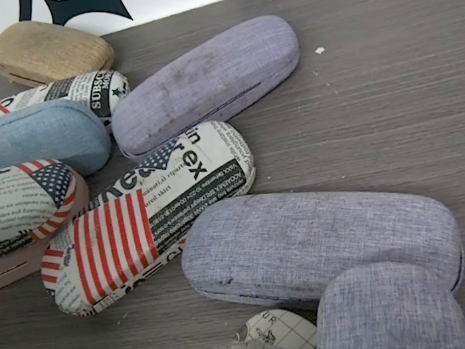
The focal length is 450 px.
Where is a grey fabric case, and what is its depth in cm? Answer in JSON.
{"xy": [271, 246], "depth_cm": 24.1}
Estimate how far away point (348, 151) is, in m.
0.310
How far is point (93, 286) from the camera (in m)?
0.277
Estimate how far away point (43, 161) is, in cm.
30.9
